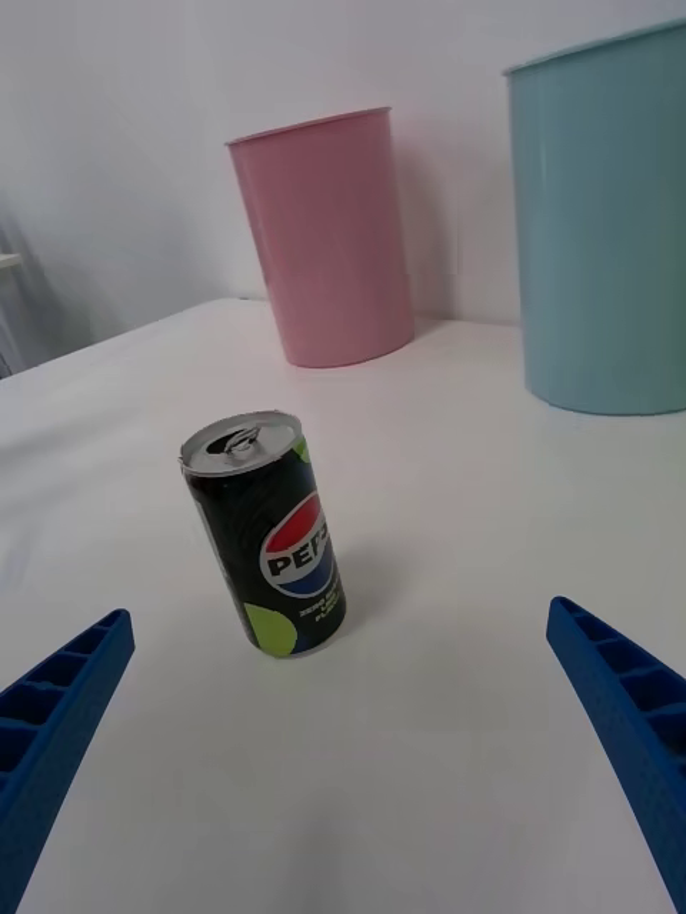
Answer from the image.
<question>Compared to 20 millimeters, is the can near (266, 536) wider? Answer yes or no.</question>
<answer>yes</answer>
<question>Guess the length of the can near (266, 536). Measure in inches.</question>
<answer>about 4.4 inches</answer>
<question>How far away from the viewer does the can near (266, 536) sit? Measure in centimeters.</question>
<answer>about 22.3 centimeters</answer>
